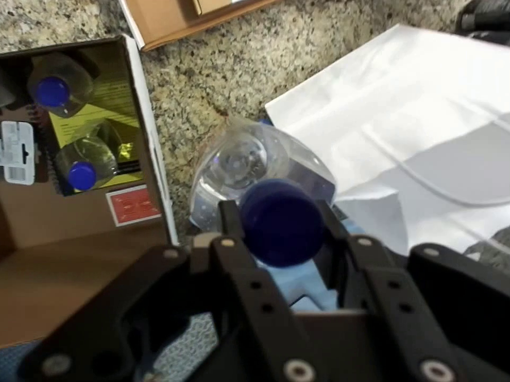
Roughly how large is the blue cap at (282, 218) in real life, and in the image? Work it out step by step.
Actual size: about 3.5 cm
Edge pixels: (276, 179), (289, 265)
Apparent size = sqrt((289 - 276)^2 + (265 - 179)^2) = 87 px
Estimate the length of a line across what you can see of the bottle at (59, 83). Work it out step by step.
Actual size: about 8.7 cm
Edge pixels: (34, 67), (88, 102)
Apparent size = sqrt((88 - 34)^2 + (102 - 67)^2) = 64 px
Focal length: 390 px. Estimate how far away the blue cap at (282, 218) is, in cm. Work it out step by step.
Distance from the camera = focal length * actual size / apparent size = 390 * 3.5 / 87 = 15.7 cm
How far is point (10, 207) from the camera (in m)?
0.650
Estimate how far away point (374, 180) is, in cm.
33.2
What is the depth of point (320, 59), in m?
0.649
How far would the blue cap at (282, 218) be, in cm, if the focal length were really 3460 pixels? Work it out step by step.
Distance from the camera = focal length * actual size / apparent size = 3460 * 3.5 / 87 = 139.2 cm
